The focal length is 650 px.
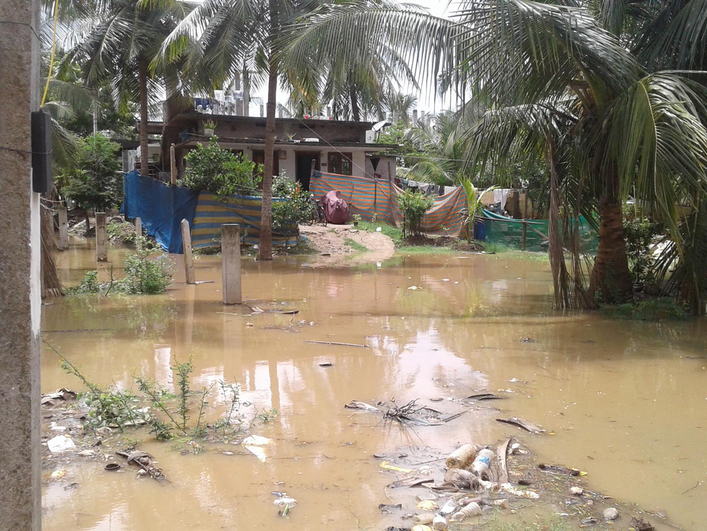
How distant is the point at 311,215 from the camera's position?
20344 millimetres

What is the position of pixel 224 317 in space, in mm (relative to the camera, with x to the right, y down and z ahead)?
(-1871, 749, 9391)

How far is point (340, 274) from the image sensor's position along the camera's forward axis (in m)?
14.7

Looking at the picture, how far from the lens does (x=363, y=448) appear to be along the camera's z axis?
15.4 ft

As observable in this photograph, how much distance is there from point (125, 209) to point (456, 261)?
40.2 feet

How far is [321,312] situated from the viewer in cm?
999

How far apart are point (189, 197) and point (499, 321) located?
11250 millimetres

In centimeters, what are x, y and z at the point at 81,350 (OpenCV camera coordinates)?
(-310, 97, 735)

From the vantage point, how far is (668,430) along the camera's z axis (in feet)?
16.9

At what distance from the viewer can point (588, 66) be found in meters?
8.66

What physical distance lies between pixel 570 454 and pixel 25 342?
3.72 metres

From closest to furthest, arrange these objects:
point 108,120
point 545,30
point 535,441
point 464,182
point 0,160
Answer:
1. point 0,160
2. point 535,441
3. point 545,30
4. point 464,182
5. point 108,120

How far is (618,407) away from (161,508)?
3.96 m

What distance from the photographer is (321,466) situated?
4.37 metres

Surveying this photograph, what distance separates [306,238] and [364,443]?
15.1 meters

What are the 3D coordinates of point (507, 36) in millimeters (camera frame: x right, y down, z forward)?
(1848, -2746, 7750)

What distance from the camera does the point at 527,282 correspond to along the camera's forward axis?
541 inches

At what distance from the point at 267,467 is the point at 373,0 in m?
9.26

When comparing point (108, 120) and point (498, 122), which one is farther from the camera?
point (108, 120)

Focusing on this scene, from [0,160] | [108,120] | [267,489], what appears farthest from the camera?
[108,120]

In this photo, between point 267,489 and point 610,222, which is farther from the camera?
point 610,222

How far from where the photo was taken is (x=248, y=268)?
15461mm
